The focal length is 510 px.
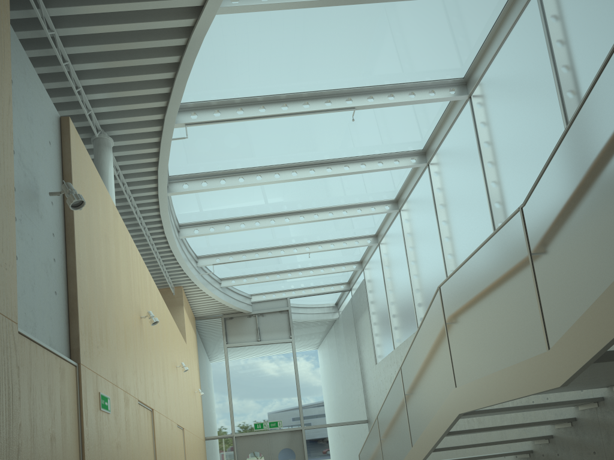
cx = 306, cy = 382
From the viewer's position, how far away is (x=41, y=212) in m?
3.50

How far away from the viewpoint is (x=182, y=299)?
11913mm

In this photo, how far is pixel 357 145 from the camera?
27.1 feet

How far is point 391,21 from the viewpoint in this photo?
5876 millimetres

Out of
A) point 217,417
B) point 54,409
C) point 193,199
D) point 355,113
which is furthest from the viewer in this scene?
point 217,417

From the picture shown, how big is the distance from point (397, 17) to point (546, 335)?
467 centimetres

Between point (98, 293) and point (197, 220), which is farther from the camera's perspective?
point (197, 220)

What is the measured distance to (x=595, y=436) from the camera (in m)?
5.22

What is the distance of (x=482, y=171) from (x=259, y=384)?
913 centimetres

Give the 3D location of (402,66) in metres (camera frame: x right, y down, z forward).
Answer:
(1.24, -4.12, 6.63)

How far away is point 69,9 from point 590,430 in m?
6.31

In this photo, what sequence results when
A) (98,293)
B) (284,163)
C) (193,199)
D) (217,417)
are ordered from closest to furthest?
(98,293) < (284,163) < (193,199) < (217,417)

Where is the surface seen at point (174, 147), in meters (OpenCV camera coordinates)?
(-1.94, -3.43, 7.44)

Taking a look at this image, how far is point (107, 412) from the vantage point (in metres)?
4.41

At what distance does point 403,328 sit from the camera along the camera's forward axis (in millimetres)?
10985

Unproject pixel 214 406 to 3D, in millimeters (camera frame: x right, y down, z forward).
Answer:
(-2640, 704, 14518)

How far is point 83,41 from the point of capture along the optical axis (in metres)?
4.83

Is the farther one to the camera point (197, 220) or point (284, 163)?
point (197, 220)

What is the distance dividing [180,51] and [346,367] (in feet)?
35.0

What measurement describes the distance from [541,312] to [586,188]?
2.62ft

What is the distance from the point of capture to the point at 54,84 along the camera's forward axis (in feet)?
17.2

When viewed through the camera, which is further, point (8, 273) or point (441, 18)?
point (441, 18)

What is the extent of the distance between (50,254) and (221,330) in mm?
11348
